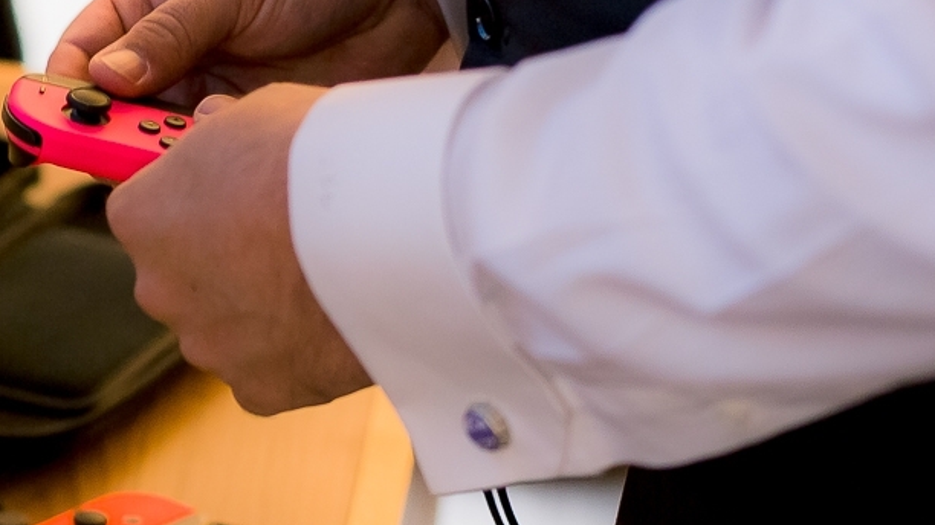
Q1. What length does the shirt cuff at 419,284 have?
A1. It's about 0.124 meters long.

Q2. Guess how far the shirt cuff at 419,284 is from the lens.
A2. 0.926 meters or so.

